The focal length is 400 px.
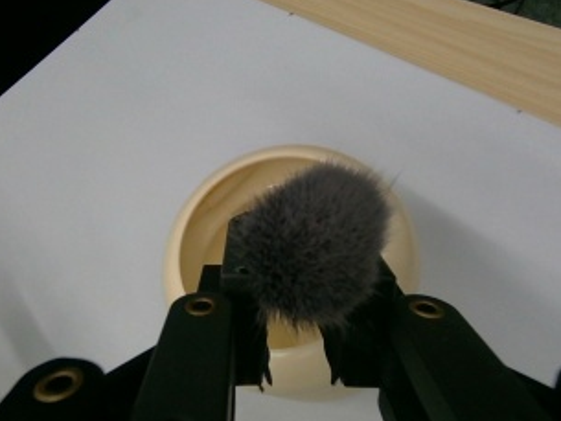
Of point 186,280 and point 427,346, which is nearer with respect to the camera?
point 427,346

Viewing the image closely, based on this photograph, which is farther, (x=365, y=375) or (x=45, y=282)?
(x=45, y=282)

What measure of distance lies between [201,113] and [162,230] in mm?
105

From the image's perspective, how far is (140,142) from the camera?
0.32 metres

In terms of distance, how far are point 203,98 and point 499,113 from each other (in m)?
0.22

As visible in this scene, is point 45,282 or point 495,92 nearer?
point 45,282

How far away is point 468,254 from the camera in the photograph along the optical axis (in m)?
0.23

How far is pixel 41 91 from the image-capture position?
0.38m

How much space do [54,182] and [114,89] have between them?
0.10 metres

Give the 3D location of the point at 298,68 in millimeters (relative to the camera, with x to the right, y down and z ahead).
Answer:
(14, -114, 324)

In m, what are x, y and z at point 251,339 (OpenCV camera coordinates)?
(-0.006, 0.025, 0.078)

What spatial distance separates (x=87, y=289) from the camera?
0.27m

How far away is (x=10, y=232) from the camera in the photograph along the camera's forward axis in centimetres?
31.1

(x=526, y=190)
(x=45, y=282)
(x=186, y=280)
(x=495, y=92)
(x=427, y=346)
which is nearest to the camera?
(x=427, y=346)

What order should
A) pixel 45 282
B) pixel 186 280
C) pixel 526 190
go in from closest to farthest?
1. pixel 186 280
2. pixel 526 190
3. pixel 45 282

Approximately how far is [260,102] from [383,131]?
3.87 inches

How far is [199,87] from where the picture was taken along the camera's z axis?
337 millimetres

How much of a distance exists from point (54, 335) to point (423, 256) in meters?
0.25

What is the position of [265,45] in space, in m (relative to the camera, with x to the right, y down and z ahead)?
(-0.013, -0.142, 0.344)

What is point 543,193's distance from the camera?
24.0 centimetres

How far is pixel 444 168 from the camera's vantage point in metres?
0.26

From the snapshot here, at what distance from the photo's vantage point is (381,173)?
0.27m
